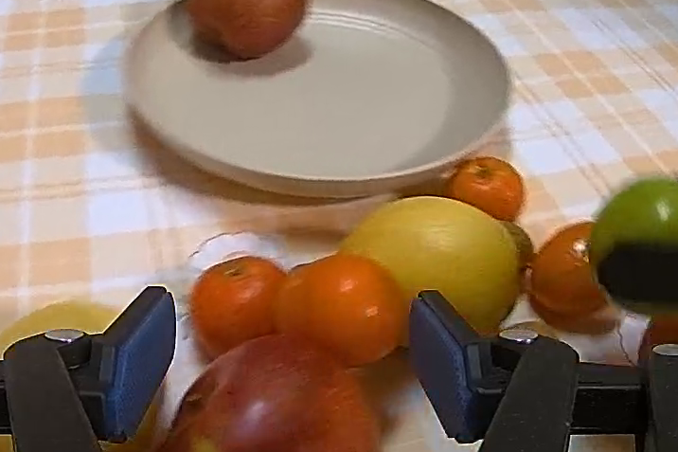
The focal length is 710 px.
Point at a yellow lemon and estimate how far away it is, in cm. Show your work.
Location: (442, 245)
Edges: (368, 216), (519, 291)
Apparent size = sqrt((519 - 368)**2 + (291 - 216)**2) = 169 px
Actual size ~ 5.9 cm
Distance from the camera = focal length * actual size / apparent size = 710 * 5.9 / 169 = 24.8 cm
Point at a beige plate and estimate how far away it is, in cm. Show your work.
Location: (384, 87)
Edges: (125, 87), (509, 87)
Apparent size = 509 - 125 = 384 px
Actual size ~ 19.0 cm
Distance from the camera = focal length * actual size / apparent size = 710 * 19.0 / 384 = 35.1 cm
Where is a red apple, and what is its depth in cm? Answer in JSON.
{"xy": [279, 424], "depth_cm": 16.3}
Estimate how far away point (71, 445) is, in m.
0.07
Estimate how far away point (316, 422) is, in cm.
16.6
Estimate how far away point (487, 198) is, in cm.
28.4
